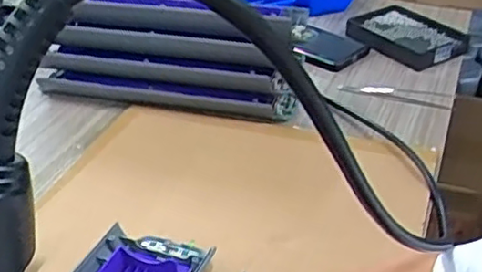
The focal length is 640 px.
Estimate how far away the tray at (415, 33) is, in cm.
84.6
